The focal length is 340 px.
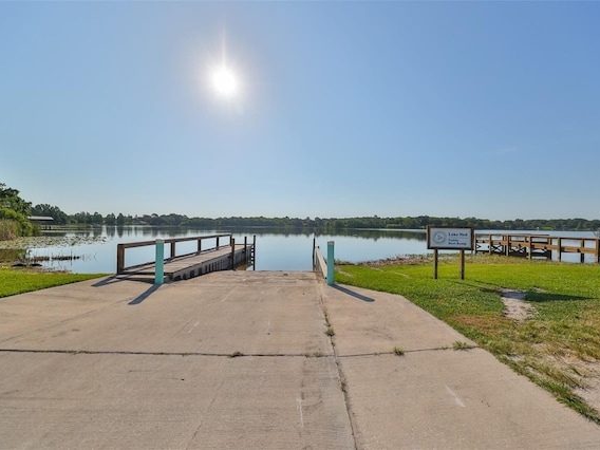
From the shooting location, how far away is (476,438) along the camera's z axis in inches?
88.2

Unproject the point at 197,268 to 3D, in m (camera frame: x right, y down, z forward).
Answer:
(-3.61, 1.55, 12.00)

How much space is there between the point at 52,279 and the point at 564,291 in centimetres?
1250

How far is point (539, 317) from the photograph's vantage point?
5377 mm

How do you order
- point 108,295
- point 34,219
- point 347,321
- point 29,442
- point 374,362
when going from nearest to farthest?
point 29,442 < point 374,362 < point 347,321 < point 108,295 < point 34,219

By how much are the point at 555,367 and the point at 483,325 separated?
1539mm

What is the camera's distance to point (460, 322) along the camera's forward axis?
5093mm

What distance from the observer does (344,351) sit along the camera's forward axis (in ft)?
12.9

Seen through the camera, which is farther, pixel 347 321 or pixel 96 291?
pixel 96 291

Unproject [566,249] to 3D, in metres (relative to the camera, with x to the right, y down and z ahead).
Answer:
(15.02, 1.42, 19.12)

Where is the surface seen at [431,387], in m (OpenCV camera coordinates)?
(1.15, 1.42, 2.98)

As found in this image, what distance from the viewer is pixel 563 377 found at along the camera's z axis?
312cm

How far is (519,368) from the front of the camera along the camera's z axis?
3.32 m

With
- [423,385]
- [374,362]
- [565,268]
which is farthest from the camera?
[565,268]

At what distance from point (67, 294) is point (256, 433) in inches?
258

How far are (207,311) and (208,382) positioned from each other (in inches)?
115

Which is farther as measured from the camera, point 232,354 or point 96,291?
point 96,291

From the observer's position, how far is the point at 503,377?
3.15 metres

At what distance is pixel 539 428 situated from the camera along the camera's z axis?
235cm

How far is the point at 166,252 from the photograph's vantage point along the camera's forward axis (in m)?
30.5

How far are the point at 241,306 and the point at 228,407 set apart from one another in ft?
11.8

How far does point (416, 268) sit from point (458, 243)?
575 centimetres

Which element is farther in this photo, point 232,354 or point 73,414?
point 232,354
